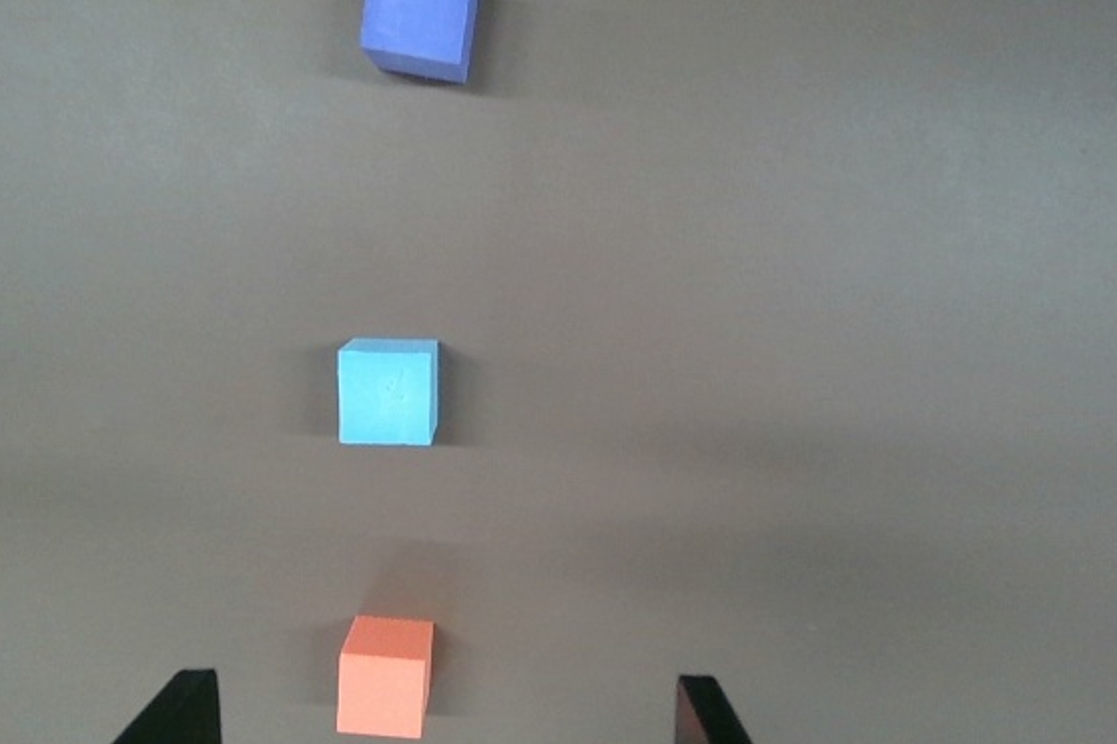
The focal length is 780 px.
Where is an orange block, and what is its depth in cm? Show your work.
Position in the image: (384, 696)
Opposite edges: (379, 734), (389, 618)
Apparent span = sqrt((389 - 379)^2 + (734 - 618)^2) = 116 px
Physical span ≈ 8.2 cm
Depth = focal length * physical span / apparent span = 780 * 8.2 / 116 = 55.1 cm
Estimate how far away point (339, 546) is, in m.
0.58
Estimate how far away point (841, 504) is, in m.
0.58
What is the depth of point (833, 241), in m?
0.53
